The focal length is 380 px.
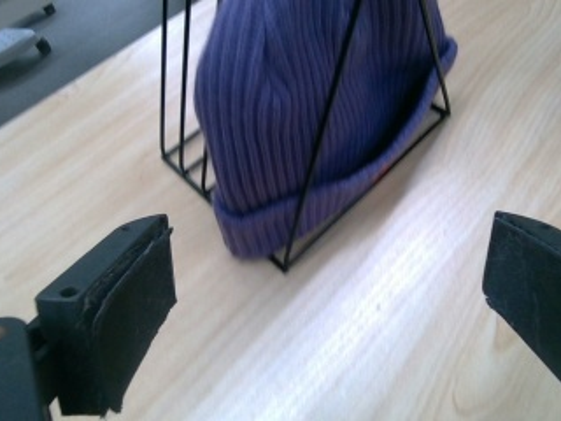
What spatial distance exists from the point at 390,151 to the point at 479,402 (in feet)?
0.504

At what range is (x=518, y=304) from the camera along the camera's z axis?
0.082 m

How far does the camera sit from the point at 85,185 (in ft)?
1.100

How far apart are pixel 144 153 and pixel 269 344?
0.208 m

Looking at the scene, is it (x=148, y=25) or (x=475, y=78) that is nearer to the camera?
(x=475, y=78)

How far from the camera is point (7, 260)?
0.303 meters

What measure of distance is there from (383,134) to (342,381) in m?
0.164

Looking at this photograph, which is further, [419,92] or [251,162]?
[419,92]

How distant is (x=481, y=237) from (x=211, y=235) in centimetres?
18.9

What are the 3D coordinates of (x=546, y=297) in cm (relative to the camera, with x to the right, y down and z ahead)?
(5.3, 1.7, 7.4)

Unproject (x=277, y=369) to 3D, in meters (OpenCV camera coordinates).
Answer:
(-0.002, 0.095, 0.228)

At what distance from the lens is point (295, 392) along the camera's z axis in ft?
0.720

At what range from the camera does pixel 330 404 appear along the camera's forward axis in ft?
0.699

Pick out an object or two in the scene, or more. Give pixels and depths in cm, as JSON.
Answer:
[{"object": "beanie", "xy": [304, 106], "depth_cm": 18.8}, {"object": "rack", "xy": [183, 167], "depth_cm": 32.2}]

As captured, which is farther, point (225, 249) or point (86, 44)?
point (86, 44)

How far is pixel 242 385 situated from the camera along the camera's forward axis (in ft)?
0.742

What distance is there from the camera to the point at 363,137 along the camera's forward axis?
249 millimetres

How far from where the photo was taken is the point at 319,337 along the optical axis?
0.234 m
